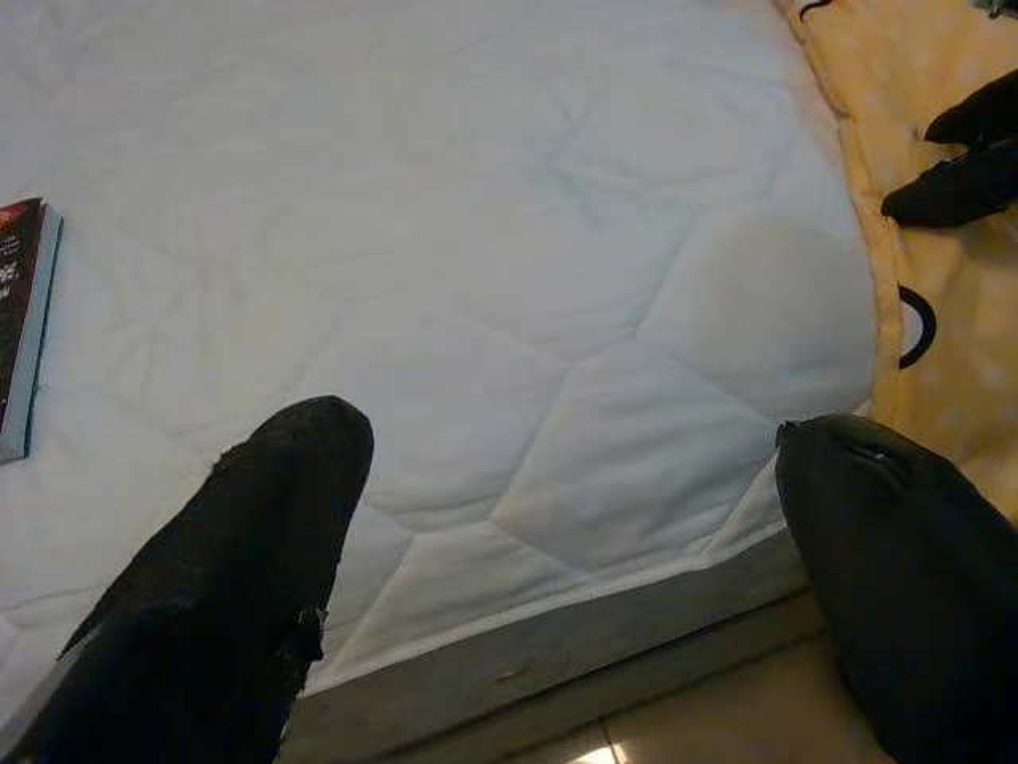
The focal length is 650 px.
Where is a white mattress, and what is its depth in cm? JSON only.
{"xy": [549, 231], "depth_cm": 34.1}
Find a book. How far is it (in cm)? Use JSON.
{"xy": [29, 223], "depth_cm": 41.2}
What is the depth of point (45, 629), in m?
0.301
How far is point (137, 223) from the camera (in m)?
0.414
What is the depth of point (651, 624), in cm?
42.8
